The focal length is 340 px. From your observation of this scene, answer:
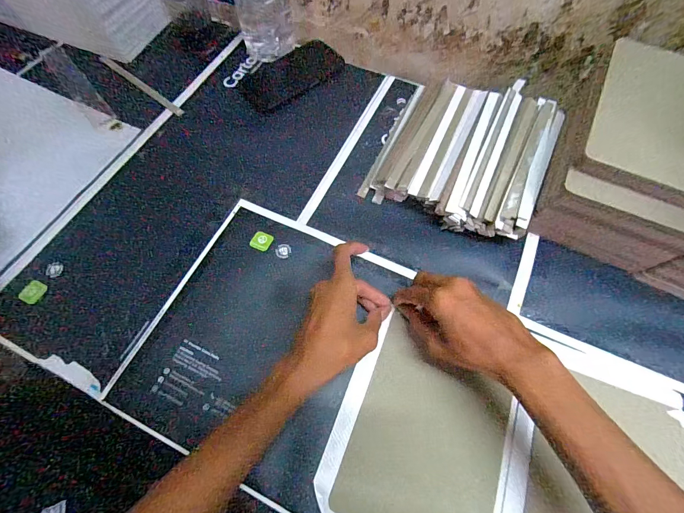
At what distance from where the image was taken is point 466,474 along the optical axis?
0.331 meters

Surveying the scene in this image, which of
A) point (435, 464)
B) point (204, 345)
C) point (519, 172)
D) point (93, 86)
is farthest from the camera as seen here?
point (93, 86)

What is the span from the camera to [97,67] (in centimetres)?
56.9

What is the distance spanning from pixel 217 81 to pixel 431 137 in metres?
0.360

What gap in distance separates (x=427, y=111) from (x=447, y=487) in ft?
1.558

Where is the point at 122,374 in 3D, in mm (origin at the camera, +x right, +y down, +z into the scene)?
(-236, 127, 361)

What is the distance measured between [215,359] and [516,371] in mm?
302

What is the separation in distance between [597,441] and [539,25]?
53.8 centimetres

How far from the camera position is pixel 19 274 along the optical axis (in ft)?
1.313

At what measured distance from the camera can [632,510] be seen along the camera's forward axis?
0.220 m

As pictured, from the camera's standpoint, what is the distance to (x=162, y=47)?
55.2 cm

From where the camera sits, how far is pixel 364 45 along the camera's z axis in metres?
0.615

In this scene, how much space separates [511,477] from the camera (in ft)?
1.065

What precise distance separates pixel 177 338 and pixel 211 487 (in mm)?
154

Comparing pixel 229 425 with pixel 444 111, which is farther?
pixel 444 111

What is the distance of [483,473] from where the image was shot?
32.9cm

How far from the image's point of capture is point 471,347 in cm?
29.7

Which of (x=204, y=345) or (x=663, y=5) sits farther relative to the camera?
(x=663, y=5)

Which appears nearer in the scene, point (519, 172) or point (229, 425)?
point (229, 425)

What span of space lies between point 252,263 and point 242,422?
18.0 centimetres

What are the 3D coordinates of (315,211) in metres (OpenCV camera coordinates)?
(-0.036, -0.061, 0.452)

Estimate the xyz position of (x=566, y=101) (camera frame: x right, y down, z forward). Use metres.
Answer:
(0.368, -0.255, 0.550)

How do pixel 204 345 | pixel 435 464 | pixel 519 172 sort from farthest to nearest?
pixel 519 172
pixel 204 345
pixel 435 464
